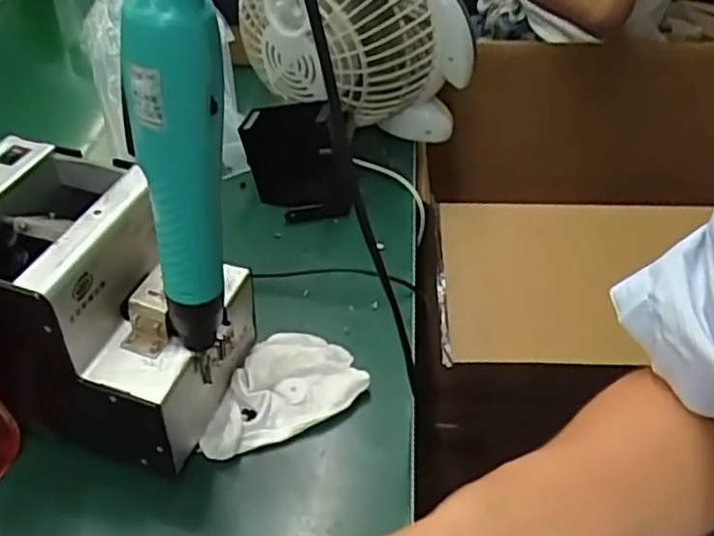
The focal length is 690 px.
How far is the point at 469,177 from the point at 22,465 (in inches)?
23.91

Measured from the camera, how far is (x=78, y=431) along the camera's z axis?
0.444 m

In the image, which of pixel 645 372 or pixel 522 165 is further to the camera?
pixel 522 165

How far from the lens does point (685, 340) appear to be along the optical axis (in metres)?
0.357

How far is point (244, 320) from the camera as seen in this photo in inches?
19.04

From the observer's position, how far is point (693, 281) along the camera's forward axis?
1.228ft

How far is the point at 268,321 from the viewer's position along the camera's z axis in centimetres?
52.7

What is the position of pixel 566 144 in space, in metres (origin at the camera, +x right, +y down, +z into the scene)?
(0.273, -0.162, 0.927)

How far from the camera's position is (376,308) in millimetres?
558

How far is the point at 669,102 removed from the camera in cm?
98.0

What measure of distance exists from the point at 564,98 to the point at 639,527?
683 millimetres

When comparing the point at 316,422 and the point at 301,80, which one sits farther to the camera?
the point at 301,80

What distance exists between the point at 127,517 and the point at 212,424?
3.09 inches

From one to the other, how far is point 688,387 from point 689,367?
0.017m

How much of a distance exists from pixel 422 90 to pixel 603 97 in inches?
14.72

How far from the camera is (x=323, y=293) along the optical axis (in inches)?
22.04

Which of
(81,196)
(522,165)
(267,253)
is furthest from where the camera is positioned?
(522,165)

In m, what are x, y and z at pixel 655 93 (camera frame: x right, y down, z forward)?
(0.408, -0.239, 0.975)

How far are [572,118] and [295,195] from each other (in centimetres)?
46.0

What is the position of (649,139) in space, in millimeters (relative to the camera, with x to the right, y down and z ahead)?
(397, -175, 968)

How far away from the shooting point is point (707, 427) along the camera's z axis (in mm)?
375

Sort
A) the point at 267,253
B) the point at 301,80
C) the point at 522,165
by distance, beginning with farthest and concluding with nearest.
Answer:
1. the point at 522,165
2. the point at 301,80
3. the point at 267,253
